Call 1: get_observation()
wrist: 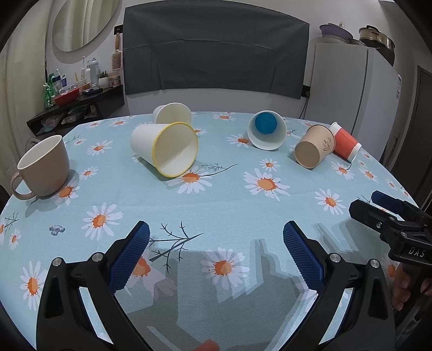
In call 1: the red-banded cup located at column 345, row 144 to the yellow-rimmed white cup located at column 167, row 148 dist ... 37.4 centimeters.
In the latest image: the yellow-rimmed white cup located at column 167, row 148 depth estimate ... 21.8 centimeters.
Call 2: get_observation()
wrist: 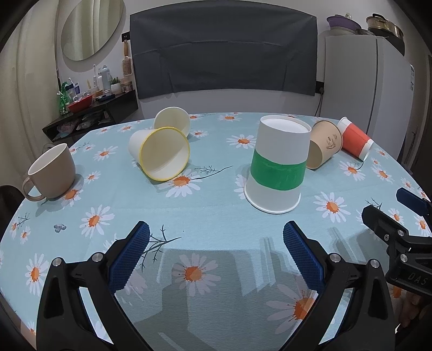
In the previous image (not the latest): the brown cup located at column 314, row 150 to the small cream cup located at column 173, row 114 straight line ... 25.7 centimeters.
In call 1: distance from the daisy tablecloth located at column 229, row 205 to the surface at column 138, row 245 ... 11.8 centimeters.
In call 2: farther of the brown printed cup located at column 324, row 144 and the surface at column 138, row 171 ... The surface at column 138, row 171.
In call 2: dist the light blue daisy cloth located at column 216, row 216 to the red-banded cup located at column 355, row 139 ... 32.2 centimeters.
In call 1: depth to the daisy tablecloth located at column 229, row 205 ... 18.8 centimeters.
